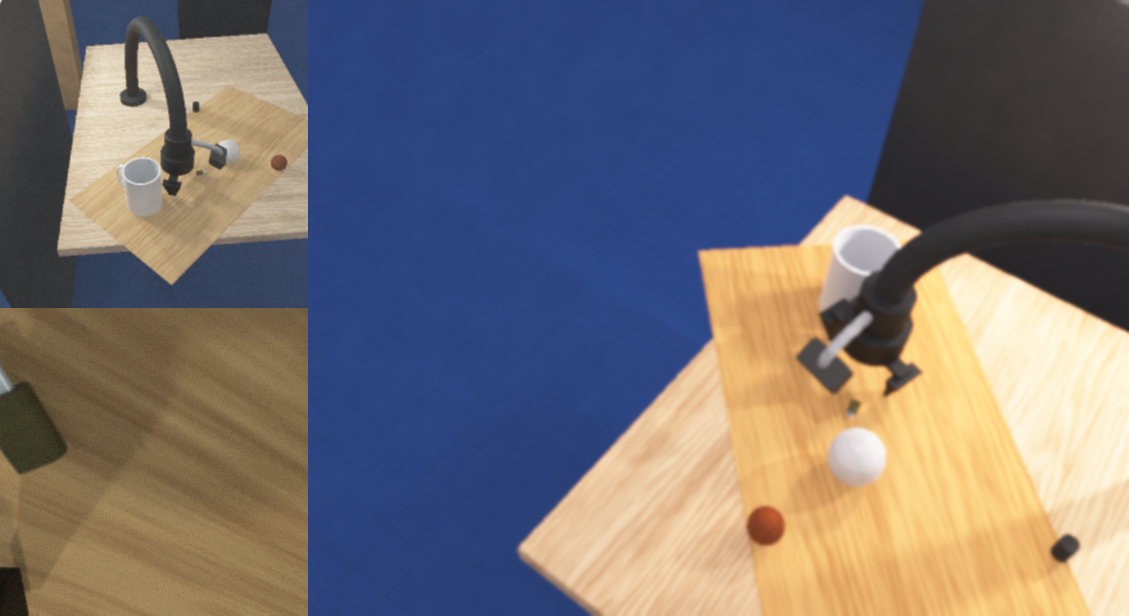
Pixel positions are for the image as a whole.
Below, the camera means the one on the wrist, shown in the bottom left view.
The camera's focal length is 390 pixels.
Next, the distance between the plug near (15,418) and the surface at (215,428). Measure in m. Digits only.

0.046

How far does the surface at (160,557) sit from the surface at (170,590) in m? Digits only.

0.015

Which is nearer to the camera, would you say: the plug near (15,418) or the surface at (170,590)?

plug near (15,418)

